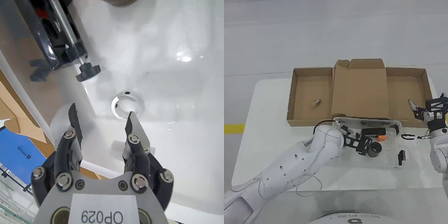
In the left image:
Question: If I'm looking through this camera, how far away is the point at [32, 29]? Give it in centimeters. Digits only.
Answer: 9.0

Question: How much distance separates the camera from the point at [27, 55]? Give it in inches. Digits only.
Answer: 4.2

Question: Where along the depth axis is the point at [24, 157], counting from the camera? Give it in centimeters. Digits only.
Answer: 177.8

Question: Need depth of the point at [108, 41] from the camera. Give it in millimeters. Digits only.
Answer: 129

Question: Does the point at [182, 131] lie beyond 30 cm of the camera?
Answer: Nope.

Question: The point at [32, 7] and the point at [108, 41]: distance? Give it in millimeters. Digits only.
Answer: 87

